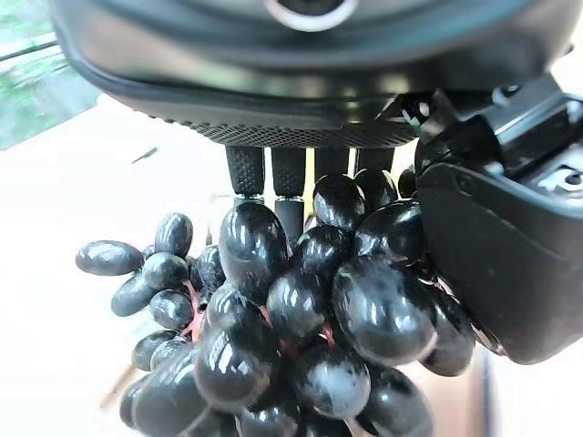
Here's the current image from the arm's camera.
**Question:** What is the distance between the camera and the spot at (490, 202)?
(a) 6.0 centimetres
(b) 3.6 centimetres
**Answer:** (a) 6.0 centimetres

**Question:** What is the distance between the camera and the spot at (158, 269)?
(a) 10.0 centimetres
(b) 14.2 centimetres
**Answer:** (b) 14.2 centimetres

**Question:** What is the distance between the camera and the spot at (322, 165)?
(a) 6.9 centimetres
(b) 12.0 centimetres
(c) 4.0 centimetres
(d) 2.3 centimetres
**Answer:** (b) 12.0 centimetres

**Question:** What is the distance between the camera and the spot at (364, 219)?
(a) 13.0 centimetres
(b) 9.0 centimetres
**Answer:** (b) 9.0 centimetres

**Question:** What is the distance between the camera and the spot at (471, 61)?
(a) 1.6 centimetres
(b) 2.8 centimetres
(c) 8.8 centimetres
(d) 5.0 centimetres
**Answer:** (d) 5.0 centimetres

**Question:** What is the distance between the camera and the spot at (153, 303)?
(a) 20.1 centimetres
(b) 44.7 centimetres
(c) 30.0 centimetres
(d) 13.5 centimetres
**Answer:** (d) 13.5 centimetres

